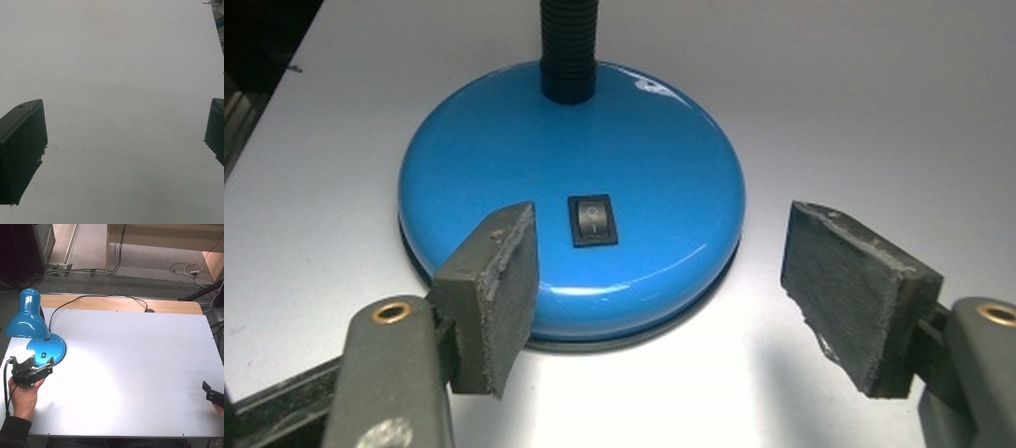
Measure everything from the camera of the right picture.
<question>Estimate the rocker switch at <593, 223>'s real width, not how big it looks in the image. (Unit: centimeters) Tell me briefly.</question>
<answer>To fit around the rocker switch at <593, 223>, the fingers should spread 1.4 cm.</answer>
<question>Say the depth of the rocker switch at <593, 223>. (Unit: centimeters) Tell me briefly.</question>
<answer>From where the picture was taken, the rocker switch at <593, 223> is about 13.9 cm away.</answer>
